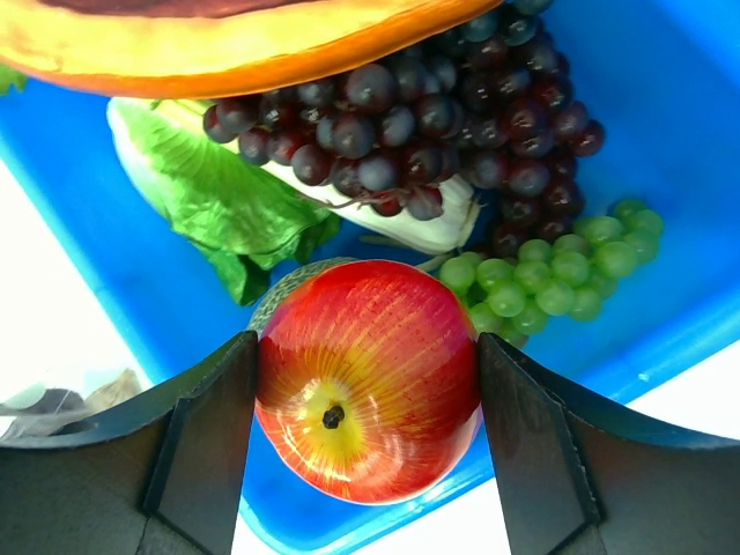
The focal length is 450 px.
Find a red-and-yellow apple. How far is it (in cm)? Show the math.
Pixel: (368, 396)
Opposite edges: (368, 260), (368, 503)
Apparent size = 503 - 260 = 243 px
Actual size ~ 7.0 cm
Depth = focal length * actual size / apparent size = 450 * 7.0 / 243 = 13.0 cm
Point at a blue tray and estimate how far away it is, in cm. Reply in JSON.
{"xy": [656, 63], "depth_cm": 17.6}
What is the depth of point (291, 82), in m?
0.190
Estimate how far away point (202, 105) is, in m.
0.255
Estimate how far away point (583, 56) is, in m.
0.222
